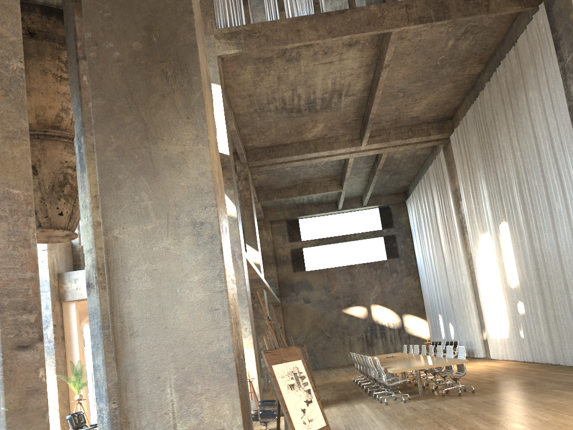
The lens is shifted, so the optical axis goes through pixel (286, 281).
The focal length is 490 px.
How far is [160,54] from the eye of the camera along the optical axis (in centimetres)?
474

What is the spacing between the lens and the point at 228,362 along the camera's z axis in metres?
4.35

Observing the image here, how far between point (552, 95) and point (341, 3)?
9559 millimetres

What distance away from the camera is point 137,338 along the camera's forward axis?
4411mm

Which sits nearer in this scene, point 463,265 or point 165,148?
point 165,148

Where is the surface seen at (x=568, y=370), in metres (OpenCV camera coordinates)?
(7.06, 2.22, 12.32)

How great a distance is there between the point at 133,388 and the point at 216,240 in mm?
1514

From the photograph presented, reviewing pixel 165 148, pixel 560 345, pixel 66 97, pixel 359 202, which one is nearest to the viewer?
pixel 165 148

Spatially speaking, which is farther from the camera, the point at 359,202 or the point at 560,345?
the point at 359,202

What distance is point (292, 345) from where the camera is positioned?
20.7ft

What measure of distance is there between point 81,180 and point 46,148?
4.86 feet

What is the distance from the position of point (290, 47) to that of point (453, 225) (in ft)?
34.5

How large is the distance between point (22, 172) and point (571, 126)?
1150 cm

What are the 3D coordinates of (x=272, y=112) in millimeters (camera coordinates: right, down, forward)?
(-482, -5711, 16600)

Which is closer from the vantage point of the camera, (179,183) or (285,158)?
(179,183)

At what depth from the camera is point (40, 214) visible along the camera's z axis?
7085mm

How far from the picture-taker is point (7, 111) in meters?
4.03

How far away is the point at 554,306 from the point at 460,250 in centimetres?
709

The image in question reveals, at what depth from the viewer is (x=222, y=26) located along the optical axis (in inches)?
493

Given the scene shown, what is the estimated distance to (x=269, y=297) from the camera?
2259cm

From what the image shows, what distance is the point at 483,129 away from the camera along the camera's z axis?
15.9 meters

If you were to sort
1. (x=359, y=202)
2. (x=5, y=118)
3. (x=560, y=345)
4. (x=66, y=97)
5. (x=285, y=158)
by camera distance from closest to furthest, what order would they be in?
(x=5, y=118), (x=66, y=97), (x=560, y=345), (x=285, y=158), (x=359, y=202)

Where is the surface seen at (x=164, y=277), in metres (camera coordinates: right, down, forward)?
(-1.11, -0.04, 4.47)
